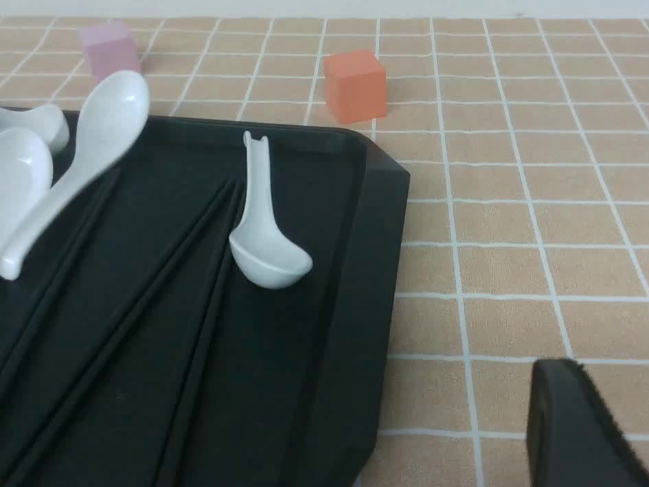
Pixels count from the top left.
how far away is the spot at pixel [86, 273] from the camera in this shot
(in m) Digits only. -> 0.336
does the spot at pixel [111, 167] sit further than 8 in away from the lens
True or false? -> True
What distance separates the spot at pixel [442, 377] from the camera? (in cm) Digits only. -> 27.5
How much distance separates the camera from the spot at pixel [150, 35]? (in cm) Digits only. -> 55.5
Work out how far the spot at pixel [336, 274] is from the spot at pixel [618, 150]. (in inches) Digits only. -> 8.4
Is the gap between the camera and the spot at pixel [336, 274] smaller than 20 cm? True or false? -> False
